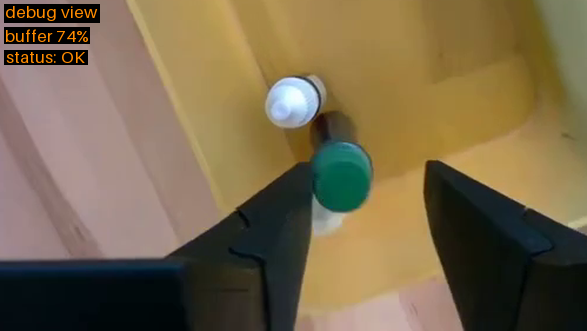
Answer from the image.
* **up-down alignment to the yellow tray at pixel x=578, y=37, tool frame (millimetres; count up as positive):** +37
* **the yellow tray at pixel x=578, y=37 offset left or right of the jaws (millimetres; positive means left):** -71
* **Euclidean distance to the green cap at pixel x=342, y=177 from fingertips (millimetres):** 10
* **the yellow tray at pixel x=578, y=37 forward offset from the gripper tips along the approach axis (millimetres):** 35
